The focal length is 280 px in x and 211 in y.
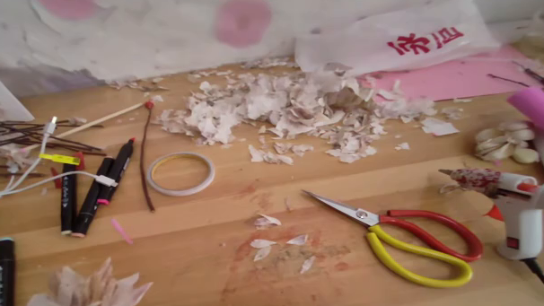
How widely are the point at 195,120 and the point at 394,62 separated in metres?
0.32

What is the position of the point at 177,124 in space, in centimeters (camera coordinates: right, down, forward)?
(-14.0, -5.6, 42.4)

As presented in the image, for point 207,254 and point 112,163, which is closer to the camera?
point 207,254

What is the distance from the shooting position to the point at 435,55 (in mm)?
535

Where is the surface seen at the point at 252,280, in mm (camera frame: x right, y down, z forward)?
(-18, 174, 266)

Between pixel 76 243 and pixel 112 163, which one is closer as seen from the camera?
pixel 76 243

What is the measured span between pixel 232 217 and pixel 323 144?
192mm

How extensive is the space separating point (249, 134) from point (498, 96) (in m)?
0.39

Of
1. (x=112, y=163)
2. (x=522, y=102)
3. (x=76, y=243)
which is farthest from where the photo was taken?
(x=522, y=102)

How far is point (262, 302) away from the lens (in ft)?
0.82

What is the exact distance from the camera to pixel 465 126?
1.561 feet

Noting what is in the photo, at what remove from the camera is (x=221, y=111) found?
45.2 centimetres

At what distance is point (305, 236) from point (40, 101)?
21.32 inches

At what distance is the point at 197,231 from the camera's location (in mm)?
305

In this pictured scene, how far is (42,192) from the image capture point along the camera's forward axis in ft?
1.08

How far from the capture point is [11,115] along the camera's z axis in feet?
1.36

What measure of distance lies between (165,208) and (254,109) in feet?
0.76

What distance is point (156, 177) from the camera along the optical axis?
35.9cm

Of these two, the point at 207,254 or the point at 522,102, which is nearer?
the point at 207,254

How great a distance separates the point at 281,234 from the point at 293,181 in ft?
0.32

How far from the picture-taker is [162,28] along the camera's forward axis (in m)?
0.48

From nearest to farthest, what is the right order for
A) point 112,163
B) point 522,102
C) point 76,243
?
point 76,243, point 112,163, point 522,102

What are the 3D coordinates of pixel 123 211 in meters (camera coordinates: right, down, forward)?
(-0.183, 0.092, 0.317)
